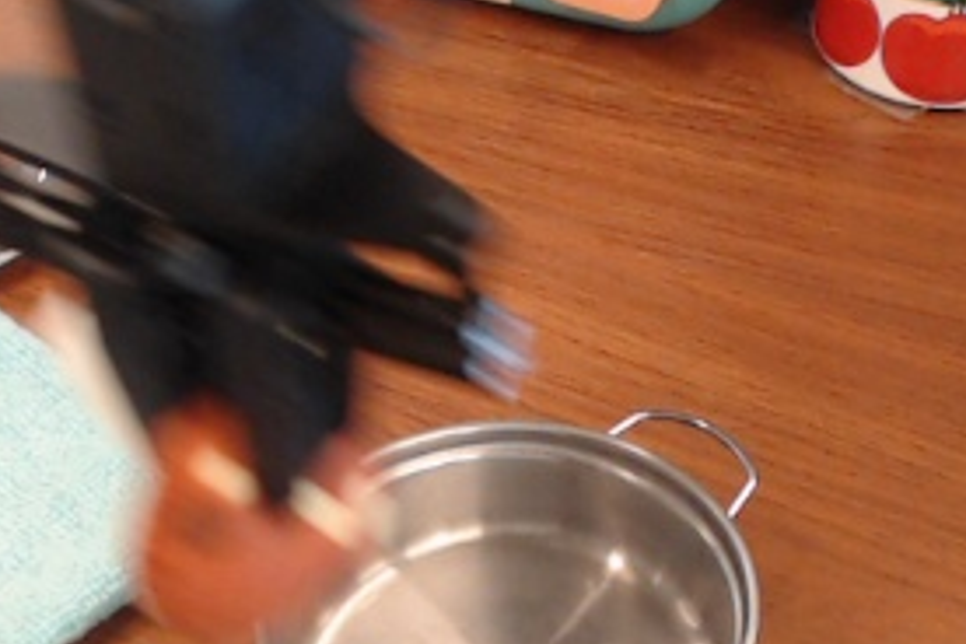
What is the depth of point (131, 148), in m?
0.328
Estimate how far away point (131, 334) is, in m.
0.356
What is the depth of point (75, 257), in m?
0.348
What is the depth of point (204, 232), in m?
0.353
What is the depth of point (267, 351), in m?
0.341
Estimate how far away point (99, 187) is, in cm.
33.7
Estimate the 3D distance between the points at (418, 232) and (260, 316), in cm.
3.2
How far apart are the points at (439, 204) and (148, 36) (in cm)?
5.0
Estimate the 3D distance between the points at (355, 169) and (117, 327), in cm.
5.2
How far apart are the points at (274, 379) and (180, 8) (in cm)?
6.6
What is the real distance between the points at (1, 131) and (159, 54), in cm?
4.7
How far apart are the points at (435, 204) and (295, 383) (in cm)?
4.0
